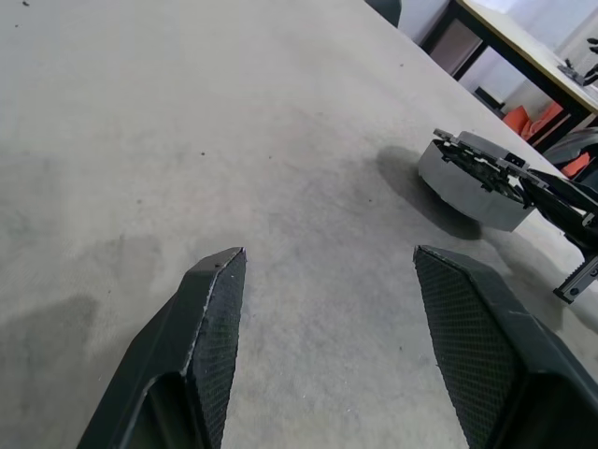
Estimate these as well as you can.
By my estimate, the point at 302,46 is 35 cm from the camera.
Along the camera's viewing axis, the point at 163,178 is 16 cm out.
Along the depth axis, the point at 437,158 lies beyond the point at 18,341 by 16 cm.
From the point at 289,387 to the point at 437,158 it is 19 cm.
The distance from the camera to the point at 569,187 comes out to 25 cm.
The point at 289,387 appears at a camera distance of 13 cm.
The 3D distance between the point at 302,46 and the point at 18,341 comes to 33 cm.
